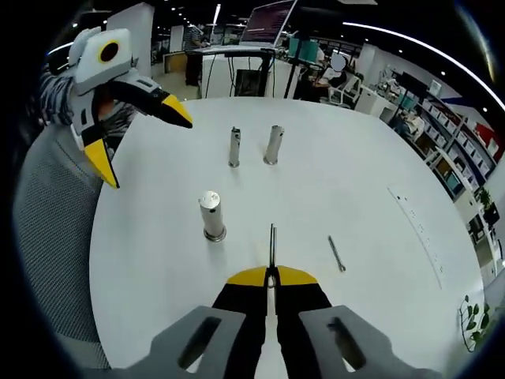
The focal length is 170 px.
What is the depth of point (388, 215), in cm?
25.5
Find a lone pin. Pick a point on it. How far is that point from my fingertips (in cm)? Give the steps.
Where the fingertips would meet: at (267, 269), depth: about 12.5 cm
Lone pin: at (211, 214), depth: about 14.1 cm
Forward = object depth - fingertip depth = 14.1 - 12.5 = 1.6 cm
Right of the fingertips: about -4.9 cm
Down from the fingertips: about -4.3 cm
Distance = sqrt(forward^2 + right^2 + down^2) = sqrt(1.6^2 + (-4.9)^2 + (-4.3)^2) = 6.7 cm
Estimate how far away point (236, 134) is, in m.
0.216
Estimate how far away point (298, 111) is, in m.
0.466
